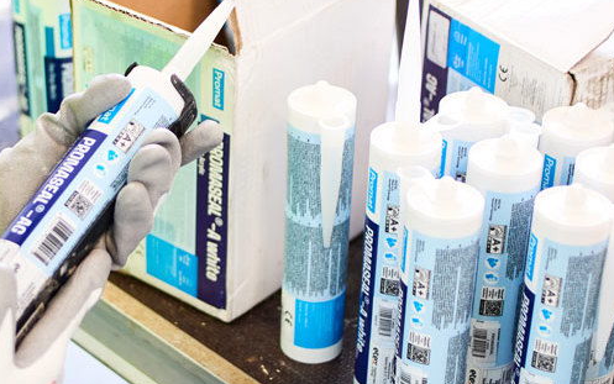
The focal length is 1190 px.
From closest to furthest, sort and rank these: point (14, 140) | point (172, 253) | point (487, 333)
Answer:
point (487, 333) < point (172, 253) < point (14, 140)

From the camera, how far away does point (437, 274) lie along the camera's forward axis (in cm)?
99

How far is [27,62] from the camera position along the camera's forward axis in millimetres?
1524

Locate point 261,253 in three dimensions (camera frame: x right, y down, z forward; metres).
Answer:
(-0.05, 0.07, 1.30)

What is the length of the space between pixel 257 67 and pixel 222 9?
74mm

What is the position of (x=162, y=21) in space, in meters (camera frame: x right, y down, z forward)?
(-0.16, -0.19, 1.31)

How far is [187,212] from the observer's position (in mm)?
1269

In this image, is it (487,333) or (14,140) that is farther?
(14,140)

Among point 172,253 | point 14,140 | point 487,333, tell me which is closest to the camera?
point 487,333

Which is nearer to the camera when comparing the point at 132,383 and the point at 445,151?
the point at 445,151

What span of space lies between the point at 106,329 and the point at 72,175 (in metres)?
0.36

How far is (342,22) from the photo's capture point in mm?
1276

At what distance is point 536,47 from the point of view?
118 centimetres

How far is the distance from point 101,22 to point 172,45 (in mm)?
103

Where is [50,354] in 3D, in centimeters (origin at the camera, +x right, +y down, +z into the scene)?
(-22, 14, 101)

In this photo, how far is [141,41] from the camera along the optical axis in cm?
122

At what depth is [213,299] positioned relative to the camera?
1.30 metres

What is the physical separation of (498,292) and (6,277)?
0.44 meters

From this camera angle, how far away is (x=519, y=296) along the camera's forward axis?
1.10 m

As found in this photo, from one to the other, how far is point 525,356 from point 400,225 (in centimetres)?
15

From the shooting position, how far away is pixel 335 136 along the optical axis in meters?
1.11

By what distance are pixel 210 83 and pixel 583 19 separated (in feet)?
1.23
